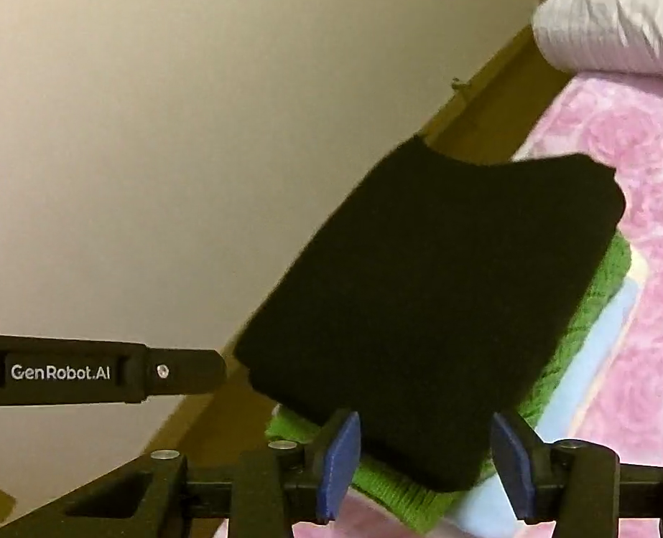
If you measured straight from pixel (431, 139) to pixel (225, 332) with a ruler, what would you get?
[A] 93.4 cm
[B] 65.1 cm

A

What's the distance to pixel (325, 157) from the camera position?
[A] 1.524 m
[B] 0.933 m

A

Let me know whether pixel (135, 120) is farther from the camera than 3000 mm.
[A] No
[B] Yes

A

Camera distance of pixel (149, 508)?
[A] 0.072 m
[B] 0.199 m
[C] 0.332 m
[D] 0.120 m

A

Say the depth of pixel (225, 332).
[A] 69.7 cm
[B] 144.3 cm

B

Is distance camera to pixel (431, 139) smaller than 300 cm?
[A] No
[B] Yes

B

